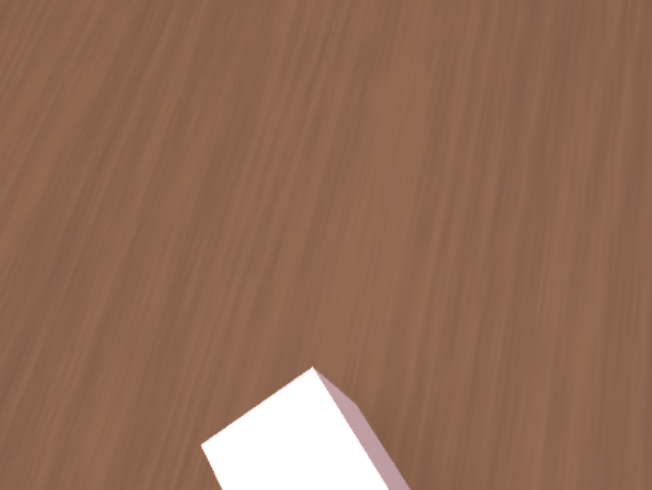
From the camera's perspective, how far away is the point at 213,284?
344 mm

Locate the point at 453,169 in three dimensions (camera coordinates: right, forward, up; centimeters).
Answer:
(6.3, 33.5, 3.7)

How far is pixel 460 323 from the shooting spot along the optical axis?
0.999 feet

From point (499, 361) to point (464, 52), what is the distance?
6.59 inches

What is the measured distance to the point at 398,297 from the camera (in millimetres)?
317

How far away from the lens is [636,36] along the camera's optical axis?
339mm

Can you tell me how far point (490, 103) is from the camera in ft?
1.131

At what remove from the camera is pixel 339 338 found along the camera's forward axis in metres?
0.316

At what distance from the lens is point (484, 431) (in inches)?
11.19

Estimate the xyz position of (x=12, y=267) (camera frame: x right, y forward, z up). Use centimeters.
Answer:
(-18.0, 38.2, -1.3)

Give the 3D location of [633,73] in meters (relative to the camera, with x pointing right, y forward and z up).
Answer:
(0.149, 0.331, 0.084)

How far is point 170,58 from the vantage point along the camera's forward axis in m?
0.415

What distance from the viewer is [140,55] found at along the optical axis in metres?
0.423
